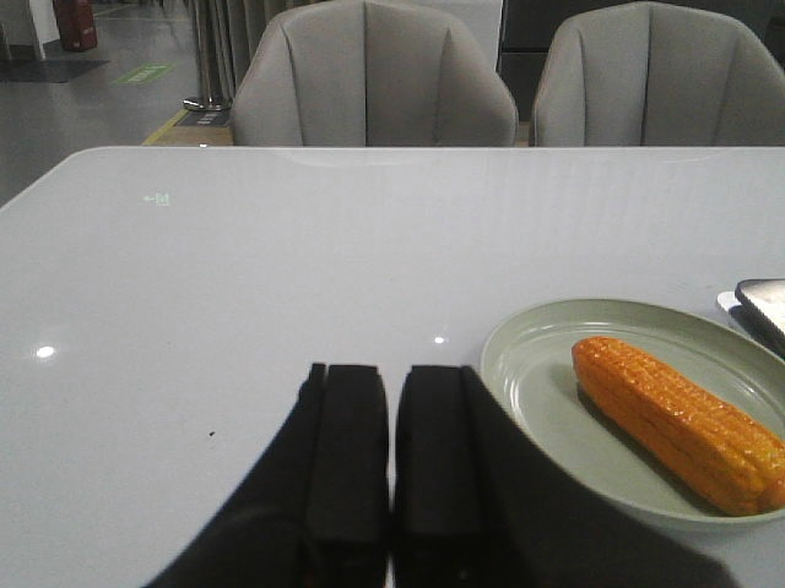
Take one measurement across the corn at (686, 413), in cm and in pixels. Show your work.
True size ≈ 4.7 cm
Edges: (656, 458), (704, 389)
Size in the image = √((704 − 656)² + (458 − 389)²) = 84 px
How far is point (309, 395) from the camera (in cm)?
10.1
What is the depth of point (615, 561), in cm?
6.2
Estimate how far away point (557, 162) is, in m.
0.80
